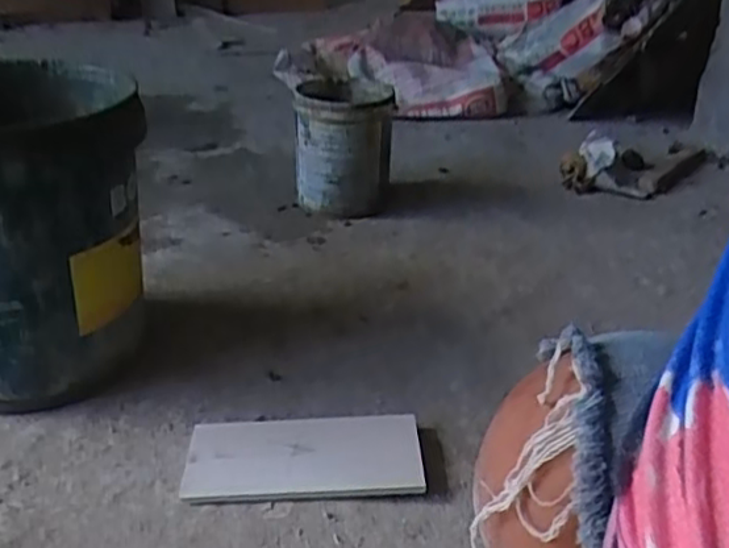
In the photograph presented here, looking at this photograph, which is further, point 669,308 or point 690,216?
point 690,216

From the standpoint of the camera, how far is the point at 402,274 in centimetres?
112.7

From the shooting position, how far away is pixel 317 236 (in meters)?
1.187

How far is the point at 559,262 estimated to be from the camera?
1177mm

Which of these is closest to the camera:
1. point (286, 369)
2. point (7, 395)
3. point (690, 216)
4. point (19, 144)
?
point (19, 144)

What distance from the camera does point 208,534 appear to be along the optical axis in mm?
710

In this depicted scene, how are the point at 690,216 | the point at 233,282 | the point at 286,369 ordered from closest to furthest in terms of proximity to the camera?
the point at 286,369
the point at 233,282
the point at 690,216

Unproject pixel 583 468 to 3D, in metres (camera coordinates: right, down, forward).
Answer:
(0.074, 0.066, 0.262)

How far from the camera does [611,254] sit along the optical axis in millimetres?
1230

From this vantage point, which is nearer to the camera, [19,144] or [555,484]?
[555,484]

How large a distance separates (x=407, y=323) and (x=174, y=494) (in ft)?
1.290

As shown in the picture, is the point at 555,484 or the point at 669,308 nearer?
the point at 555,484

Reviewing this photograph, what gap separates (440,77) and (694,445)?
1.593 metres

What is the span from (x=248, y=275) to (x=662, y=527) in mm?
919

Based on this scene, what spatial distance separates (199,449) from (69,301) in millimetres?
204

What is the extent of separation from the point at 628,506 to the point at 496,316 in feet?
2.673

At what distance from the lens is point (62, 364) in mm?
823

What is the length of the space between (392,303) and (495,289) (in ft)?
0.492

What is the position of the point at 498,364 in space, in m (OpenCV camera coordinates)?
(0.164, 0.111, 0.952)

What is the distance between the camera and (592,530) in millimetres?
262

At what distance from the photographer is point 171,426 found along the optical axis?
0.834 m

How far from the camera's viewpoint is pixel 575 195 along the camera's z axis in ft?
4.596

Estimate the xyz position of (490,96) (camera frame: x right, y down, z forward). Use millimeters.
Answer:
(284, -401, 1750)
